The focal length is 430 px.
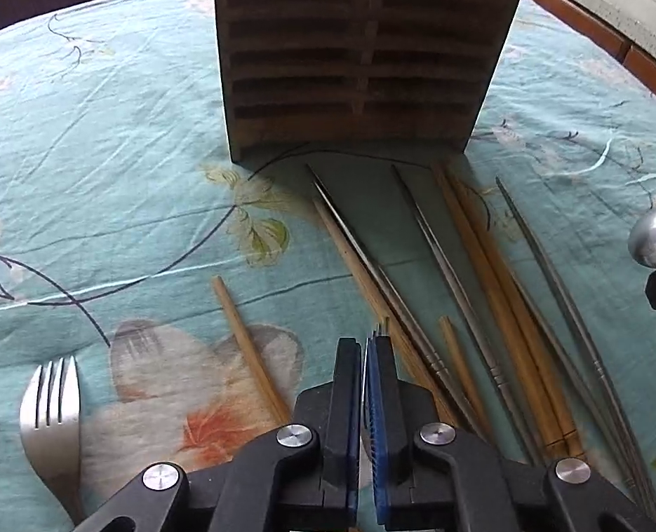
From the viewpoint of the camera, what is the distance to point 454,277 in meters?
0.205

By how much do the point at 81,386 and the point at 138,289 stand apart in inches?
2.09

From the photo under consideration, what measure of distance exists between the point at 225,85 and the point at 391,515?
0.662ft

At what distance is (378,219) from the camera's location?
0.729 feet

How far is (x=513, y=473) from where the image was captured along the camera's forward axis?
0.072 metres

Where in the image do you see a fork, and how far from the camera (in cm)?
(52, 420), 13.6 cm

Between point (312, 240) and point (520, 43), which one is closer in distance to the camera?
point (312, 240)

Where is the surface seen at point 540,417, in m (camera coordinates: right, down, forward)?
(0.090, 0.067, 0.163)

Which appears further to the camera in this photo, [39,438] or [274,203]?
[274,203]

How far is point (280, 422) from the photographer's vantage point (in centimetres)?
15.7

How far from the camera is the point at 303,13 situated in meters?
0.177

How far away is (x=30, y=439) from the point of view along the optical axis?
0.128 m

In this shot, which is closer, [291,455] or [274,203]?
[291,455]

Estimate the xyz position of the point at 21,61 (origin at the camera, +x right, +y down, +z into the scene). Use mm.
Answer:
(-310, -194, 314)

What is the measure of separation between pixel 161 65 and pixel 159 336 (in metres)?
0.235

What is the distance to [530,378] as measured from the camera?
0.173m

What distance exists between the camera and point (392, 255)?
0.688 ft

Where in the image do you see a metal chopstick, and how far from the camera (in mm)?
(391,294), 196 mm

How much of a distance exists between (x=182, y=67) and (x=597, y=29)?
571 mm
